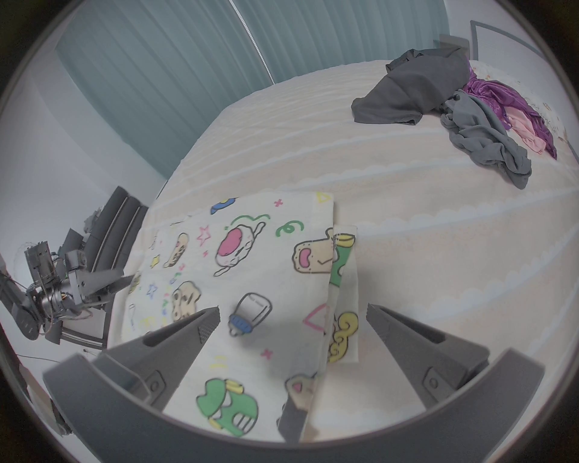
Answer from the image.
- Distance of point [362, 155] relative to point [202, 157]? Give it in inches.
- Straight line: 17.7 inches.
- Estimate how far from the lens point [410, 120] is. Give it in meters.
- I'd say 0.182 meters.
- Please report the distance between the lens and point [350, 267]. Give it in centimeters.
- About 12.4 centimeters.
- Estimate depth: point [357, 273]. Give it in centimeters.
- Roughly 12.0 centimeters.
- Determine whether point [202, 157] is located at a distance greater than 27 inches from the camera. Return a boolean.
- False
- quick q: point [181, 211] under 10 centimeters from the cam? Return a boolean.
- False
